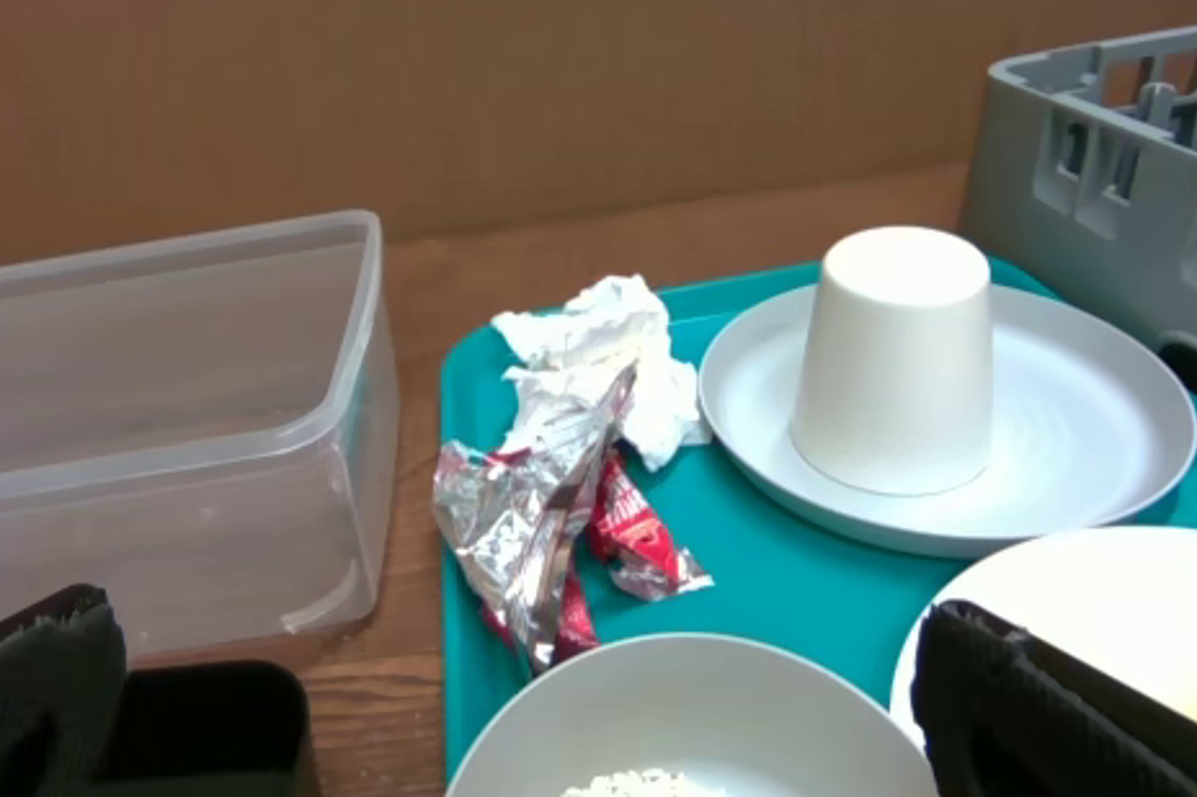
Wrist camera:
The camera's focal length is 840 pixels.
Q: Of the pale grey plate at <1095, 411> and the silver foil wrapper at <514, 499>, which has the smaller depth?
A: the silver foil wrapper
